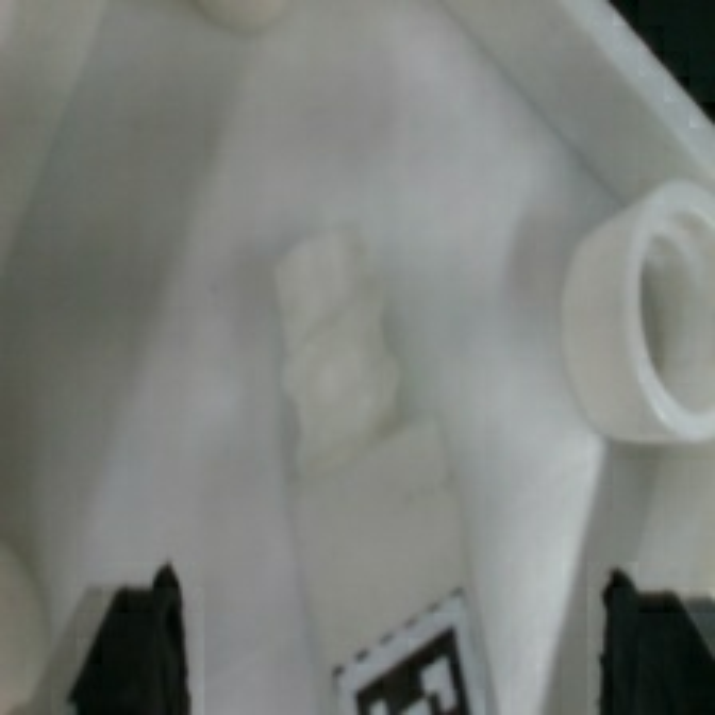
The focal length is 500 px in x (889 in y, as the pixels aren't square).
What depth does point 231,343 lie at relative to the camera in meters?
0.119

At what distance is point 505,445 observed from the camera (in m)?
0.130

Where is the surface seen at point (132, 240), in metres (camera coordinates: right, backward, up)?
(-0.053, -0.116, 0.014)

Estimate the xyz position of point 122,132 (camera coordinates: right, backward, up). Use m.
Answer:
(-0.056, -0.117, 0.029)

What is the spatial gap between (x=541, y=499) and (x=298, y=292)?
0.234ft

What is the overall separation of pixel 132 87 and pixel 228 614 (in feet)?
0.237

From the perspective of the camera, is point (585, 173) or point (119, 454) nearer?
point (119, 454)

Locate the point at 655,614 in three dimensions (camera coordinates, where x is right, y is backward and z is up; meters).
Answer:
(0.044, -0.075, -0.022)

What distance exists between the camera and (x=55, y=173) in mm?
114

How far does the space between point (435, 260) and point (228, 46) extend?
59 mm

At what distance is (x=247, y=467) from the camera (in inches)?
4.65

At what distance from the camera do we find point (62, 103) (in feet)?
0.373

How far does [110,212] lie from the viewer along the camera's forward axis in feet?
0.380

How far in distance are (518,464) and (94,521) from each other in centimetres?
10.1

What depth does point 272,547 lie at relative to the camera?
11.8 centimetres

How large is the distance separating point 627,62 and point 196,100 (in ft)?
0.326

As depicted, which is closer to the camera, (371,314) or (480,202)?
(371,314)

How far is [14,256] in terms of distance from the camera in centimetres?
11.2

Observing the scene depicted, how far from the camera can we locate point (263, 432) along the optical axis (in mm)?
119

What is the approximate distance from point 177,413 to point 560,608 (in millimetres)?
98
